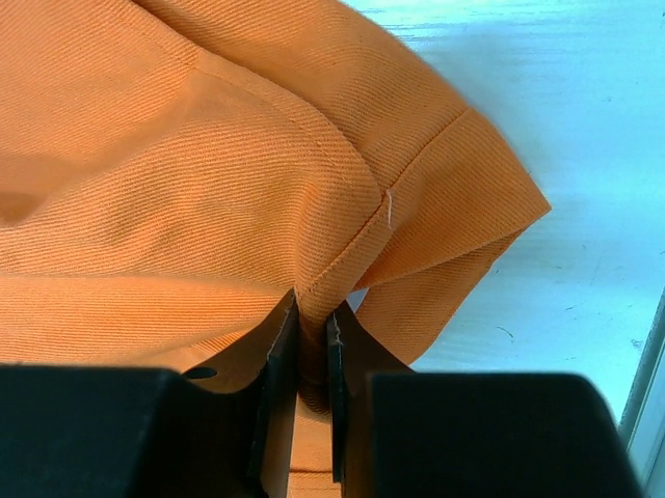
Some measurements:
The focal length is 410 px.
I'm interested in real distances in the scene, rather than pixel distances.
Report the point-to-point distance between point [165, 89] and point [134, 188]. 4.1 cm
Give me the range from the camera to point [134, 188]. 15.4 cm
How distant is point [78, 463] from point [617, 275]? 17.7 cm
